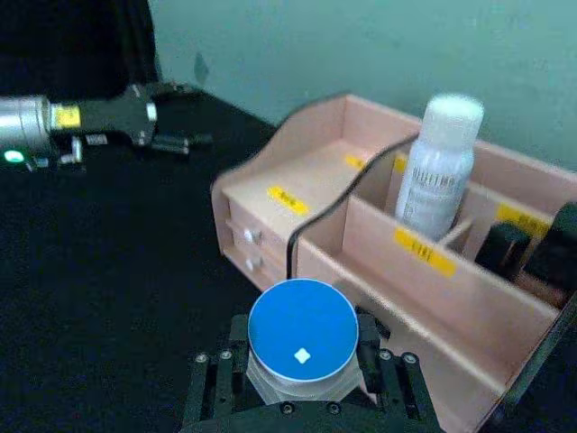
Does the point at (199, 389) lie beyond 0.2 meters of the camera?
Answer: No.
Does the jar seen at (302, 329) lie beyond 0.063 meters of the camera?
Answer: Yes.
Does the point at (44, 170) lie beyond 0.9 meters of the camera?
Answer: No.
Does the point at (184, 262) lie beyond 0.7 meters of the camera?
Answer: No.
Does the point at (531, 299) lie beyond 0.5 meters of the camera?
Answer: No.
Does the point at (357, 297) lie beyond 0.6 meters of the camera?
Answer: No.
